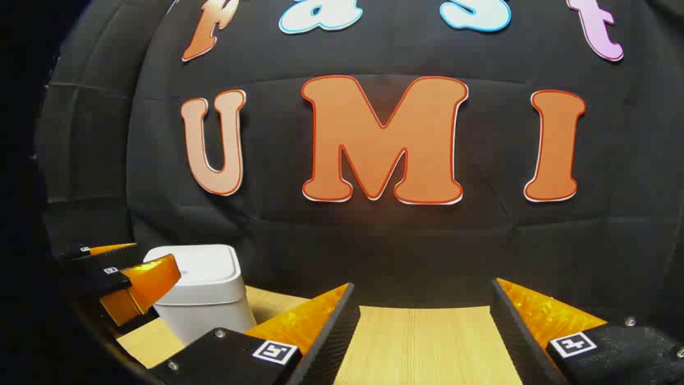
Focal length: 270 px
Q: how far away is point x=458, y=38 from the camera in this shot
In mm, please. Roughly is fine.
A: About 595 millimetres.
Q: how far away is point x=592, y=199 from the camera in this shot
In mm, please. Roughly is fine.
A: About 563 millimetres.
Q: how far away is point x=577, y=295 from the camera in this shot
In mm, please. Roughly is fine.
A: About 598 millimetres.
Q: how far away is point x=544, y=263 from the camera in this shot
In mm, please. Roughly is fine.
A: About 622 millimetres.
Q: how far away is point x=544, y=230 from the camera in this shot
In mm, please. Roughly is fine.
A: About 609 millimetres.
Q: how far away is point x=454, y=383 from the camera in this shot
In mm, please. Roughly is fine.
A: About 384 millimetres.
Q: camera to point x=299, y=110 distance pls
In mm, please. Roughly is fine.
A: About 720 millimetres.
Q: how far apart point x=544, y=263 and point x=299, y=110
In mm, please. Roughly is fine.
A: About 891 millimetres.
